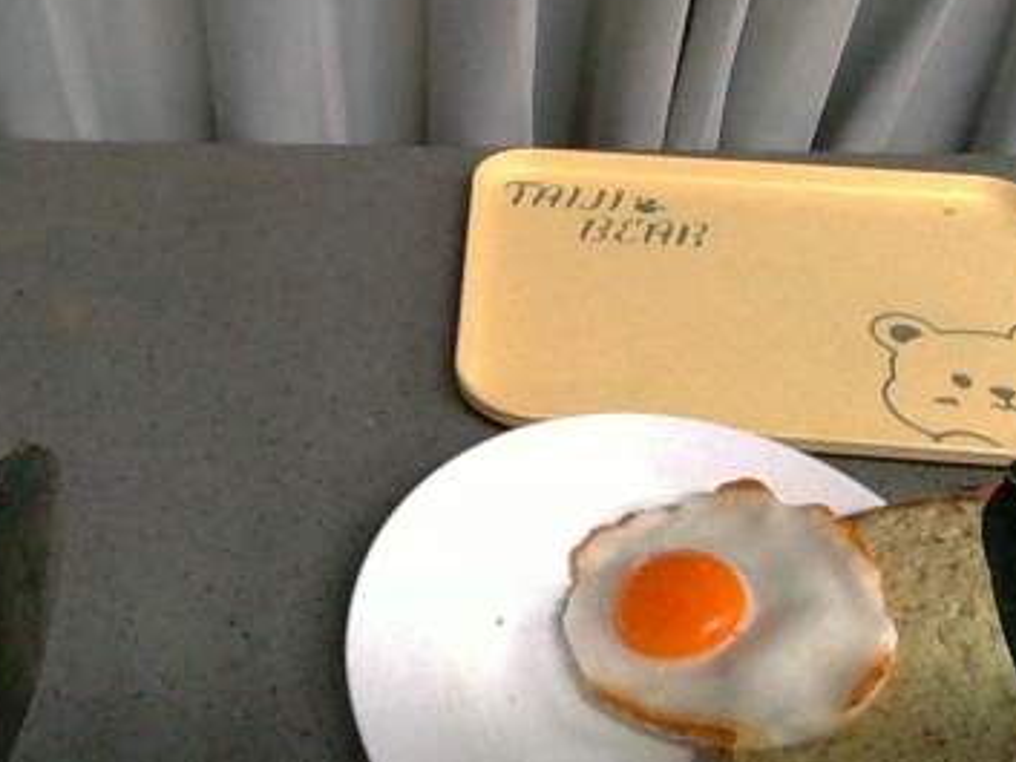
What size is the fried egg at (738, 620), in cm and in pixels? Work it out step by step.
Actual size ≈ 9.4 cm
Opposite edges: (579, 670), (878, 577)
Apparent size = √((878 − 579)² + (670 − 577)²) = 313 px
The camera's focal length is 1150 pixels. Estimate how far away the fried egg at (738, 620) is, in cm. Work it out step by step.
Depth = focal length × actual size ÷ apparent size = 1150 × 9.4 ÷ 313 = 34.5 cm
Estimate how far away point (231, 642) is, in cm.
37.9
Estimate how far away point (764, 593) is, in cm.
35.2
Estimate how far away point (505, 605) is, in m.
0.38
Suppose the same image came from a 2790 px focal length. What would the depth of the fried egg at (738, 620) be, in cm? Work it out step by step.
Depth = focal length × actual size ÷ apparent size = 2790 × 9.4 ÷ 313 = 83.8 cm
